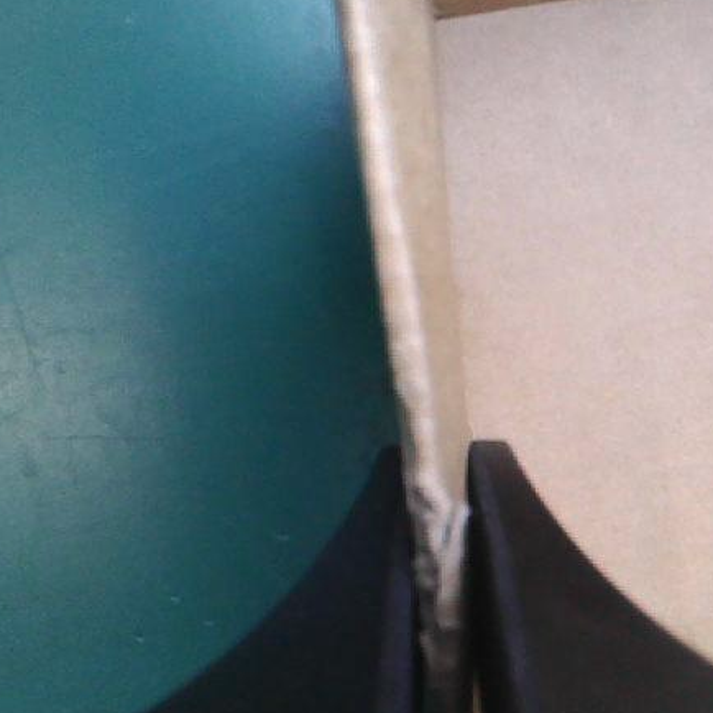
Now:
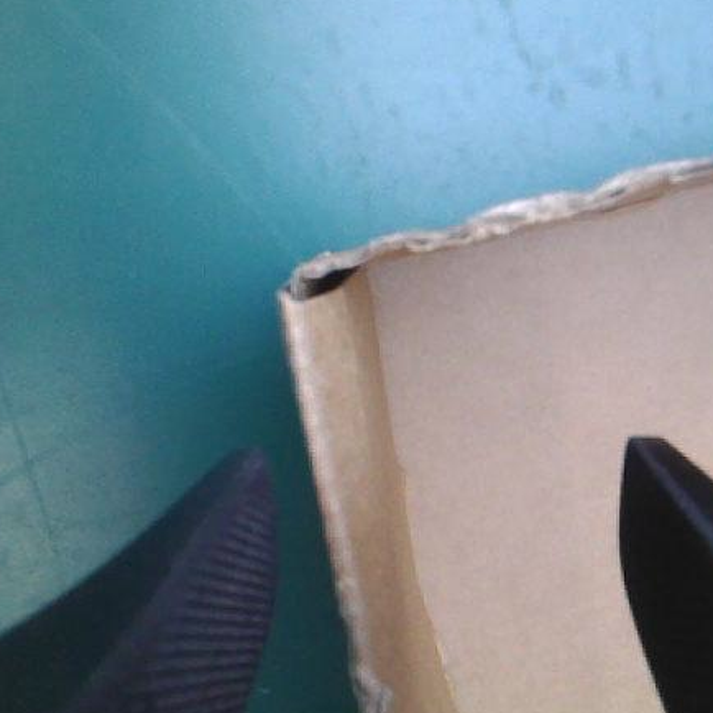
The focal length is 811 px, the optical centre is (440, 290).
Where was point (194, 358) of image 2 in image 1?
[204, 134]
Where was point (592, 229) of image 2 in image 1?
out of view
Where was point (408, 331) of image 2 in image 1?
[475, 116]
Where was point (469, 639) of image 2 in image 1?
hidden
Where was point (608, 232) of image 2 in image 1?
out of view
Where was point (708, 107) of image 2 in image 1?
out of view
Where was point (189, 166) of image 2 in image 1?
out of view
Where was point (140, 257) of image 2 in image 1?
out of view
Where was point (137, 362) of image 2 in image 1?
[132, 133]
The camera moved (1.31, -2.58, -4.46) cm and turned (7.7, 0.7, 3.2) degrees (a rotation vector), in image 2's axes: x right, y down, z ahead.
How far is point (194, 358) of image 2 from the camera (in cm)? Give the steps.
Match in image 1: (204, 134)
Lens distortion: small
Without the rotation = (204, 134) rotated by (-7.7, -0.7, -3.2) degrees = (192, 258)
Parallax in y = 258 - 358 = -100 px
Pixels from centre = 258 - 290 = -32 px
Depth = (focal length * move down - pixels from centre * move ahead) / parallax = (811 * (-2.58) - (-32) * (-4.46)) / (-100) = (-2092.38 - 142.72) / (-100) = -2235.1 / (-100) = 22.4 cm
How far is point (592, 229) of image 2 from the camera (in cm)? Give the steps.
Match in image 1: out of view, so can't triangulate
Estimated depth: about 23.0 cm
